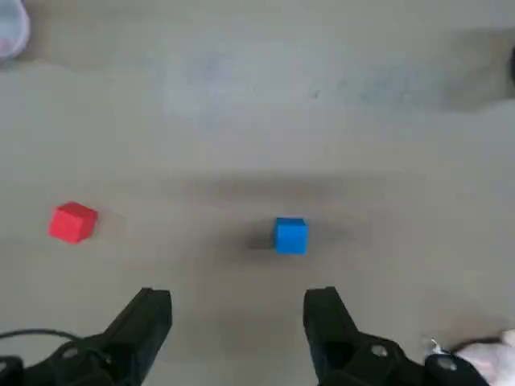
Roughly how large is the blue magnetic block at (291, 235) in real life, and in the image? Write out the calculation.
Physical size ≈ 4.4 cm
Edges: (291, 218), (291, 253)
Size in pixels = 253 − 218 = 35 px
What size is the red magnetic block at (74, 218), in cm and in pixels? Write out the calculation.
Physical size ≈ 4.8 cm
Edges: (66, 241), (80, 203)
Size in pixels = √((80 − 66)² + (241 − 203)²) = 40 px
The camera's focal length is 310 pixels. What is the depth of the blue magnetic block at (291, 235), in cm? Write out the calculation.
Distance = focal length × physical size ÷ size in pixels = 310 × 4.4 ÷ 35 = 39.0 cm
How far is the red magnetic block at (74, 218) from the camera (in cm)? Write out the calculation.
Distance = focal length × physical size ÷ size in pixels = 310 × 4.8 ÷ 40 = 37.2 cm
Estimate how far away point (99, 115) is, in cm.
36.9
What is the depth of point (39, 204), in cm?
39.1
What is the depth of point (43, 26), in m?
0.348
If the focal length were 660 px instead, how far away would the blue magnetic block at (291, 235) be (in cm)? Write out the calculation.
Distance = focal length × physical size ÷ size in pixels = 660 × 4.4 ÷ 35 = 83.0 cm
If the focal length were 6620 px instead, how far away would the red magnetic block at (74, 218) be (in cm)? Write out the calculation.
Distance = focal length × physical size ÷ size in pixels = 6620 × 4.8 ÷ 40 = 794.4 cm
